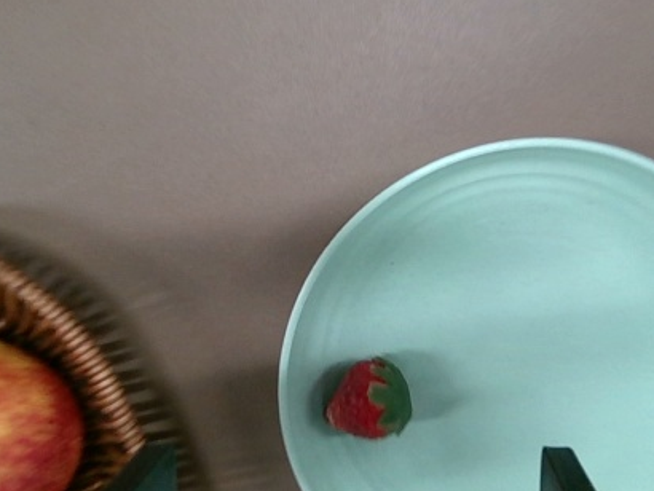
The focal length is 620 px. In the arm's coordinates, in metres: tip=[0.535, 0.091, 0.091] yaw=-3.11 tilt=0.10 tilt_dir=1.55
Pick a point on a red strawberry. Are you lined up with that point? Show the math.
Red strawberry: at (370, 404)
Going straight down, the gripper lands at: (375, 336)
Gap right in the image ≈ -0.002 m
Gap up in the image ≈ -0.017 m
Image right, in the arm's axes = (cos(yaw), sin(yaw)) = (cos(-3.11), sin(-3.11)) = (-1.000, -0.032)
Image up, in the arm's axes = (-sin(yaw), cos(yaw)) = (0.032, -1.000)
Move = gap right * image right + gap up * image up = -0.002 * (-1.000, -0.032) + (-0.017) * (0.032, -1.000) = (0.001, 0.017) m
Target = tip + move = (0.535, 0.091) + (0.001, 0.017) = (0.536, 0.108) m
Length of the move = sqrt(0.001^2 + 0.017^2) = 0.017 m
Lined up (within 0.02 m)? 0.017 < 0.02, so yes
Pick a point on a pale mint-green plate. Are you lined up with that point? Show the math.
Pale mint-green plate: at (562, 295)
Going straight down, the gripper lands at: (375, 336)
Gap right in the image ≈ 0.077 m
Gap up in the image ≈ 0.015 m
Image right, in the arm's axes = (cos(yaw), sin(yaw)) = (cos(-3.11), sin(-3.11)) = (-1.000, -0.032)
Image up, in the arm's axes = (-sin(yaw), cos(yaw)) = (0.032, -1.000)
Move = gap right * image right + gap up * image up = 0.077 * (-1.000, -0.032) + 0.015 * (0.032, -1.000) = (-0.077, -0.017) m
Target = tip + move = (0.535, 0.091) + (-0.077, -0.017) = (0.458, 0.074) m
Length of the move = sqrt((-0.077)^2 + (-0.017)^2) = 0.079 m
Lined up (within 0.02 m)? 0.079 >= 0.02, so no
